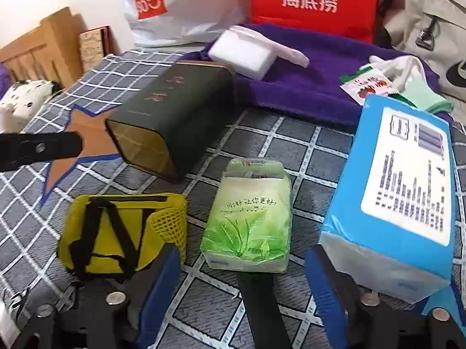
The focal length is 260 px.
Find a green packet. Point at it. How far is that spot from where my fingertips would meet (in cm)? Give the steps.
Where the fingertips would meet: pixel (245, 253), depth ≈ 12.9 cm
Green packet: pixel (248, 231), depth ≈ 16.2 cm
Forward = object depth - fingertip depth = 16.2 - 12.9 = 3.3 cm
Right of the fingertips ≈ 0.2 cm
Down from the fingertips ≈ -0.6 cm
Total distance = √(forward² + right² + down²) = √(3.3² + 0.2² + (-0.6)²) = 3.4 cm
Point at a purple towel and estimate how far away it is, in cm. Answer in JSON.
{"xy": [310, 92], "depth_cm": 24.6}
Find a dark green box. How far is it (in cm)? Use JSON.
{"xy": [165, 126], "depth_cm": 18.8}
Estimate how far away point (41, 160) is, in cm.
12.6
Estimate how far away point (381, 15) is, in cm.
33.8
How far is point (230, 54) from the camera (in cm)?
31.2
